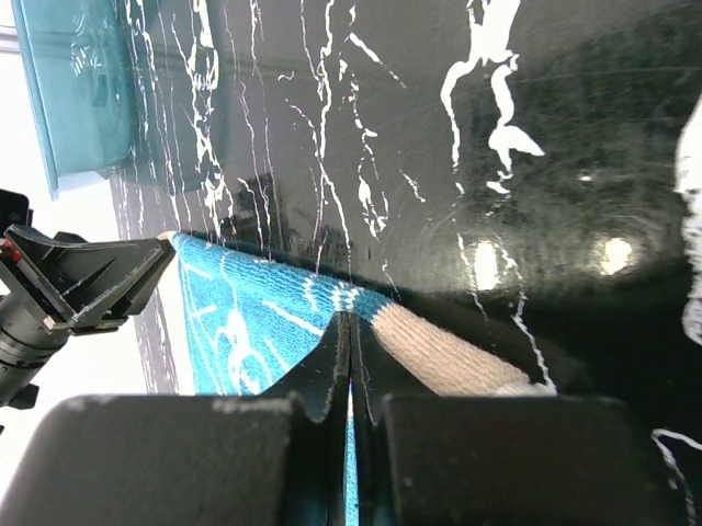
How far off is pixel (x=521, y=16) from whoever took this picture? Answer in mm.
approx. 90mm
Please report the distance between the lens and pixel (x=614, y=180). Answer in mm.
approx. 80mm
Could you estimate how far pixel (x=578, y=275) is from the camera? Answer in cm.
approx. 8.9cm
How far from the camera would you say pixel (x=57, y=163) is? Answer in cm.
approx. 39.8cm
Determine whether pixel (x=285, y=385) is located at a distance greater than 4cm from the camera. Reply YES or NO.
YES
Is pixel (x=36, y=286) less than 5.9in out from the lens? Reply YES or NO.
NO
